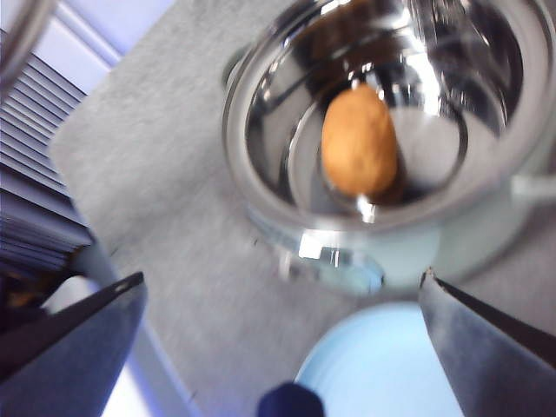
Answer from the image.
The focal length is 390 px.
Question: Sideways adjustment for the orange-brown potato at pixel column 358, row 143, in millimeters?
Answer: 57mm to the right.

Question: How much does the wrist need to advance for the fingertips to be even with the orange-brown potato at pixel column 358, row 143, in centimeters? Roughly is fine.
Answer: Approx. 18cm.

